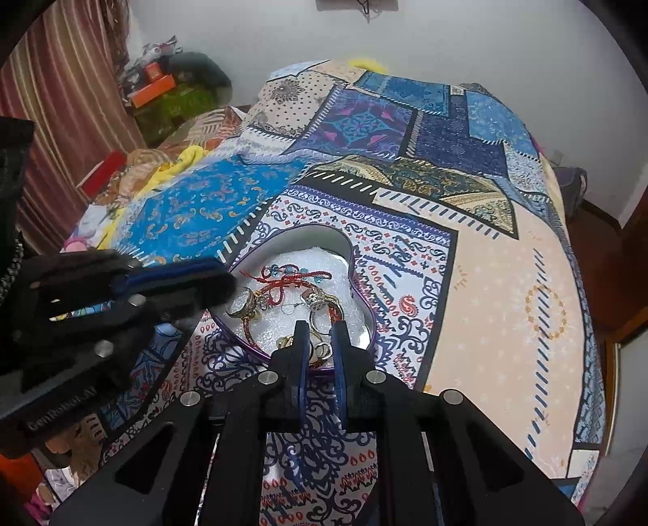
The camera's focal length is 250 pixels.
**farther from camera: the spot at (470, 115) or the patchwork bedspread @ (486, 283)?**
The spot at (470, 115)

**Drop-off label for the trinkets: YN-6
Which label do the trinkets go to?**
Label YN-6

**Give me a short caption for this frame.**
A gripper reaches toward a heart-shaped container of jewelry on a patterned bed cover.

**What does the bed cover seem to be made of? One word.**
Fabric

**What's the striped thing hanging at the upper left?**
It looks like a reddish-brown striped curtain.

